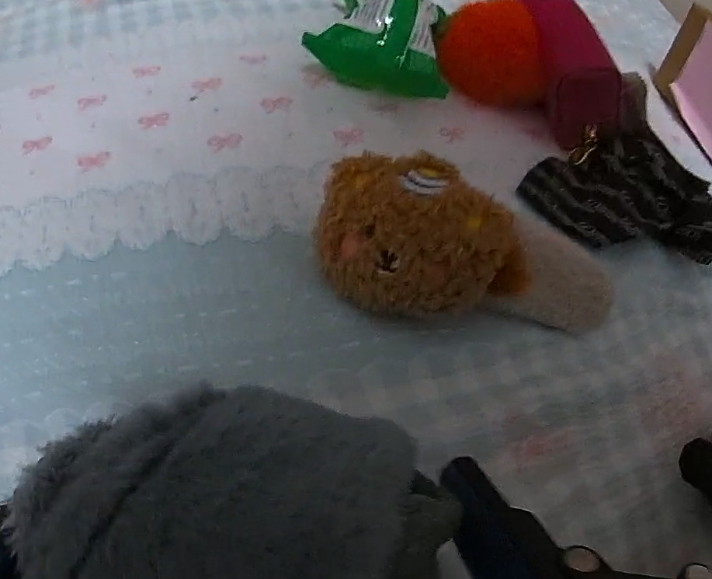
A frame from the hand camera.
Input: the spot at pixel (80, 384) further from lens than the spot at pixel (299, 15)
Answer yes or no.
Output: No
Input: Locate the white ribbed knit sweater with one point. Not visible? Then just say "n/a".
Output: n/a
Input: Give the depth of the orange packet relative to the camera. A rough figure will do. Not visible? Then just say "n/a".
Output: n/a
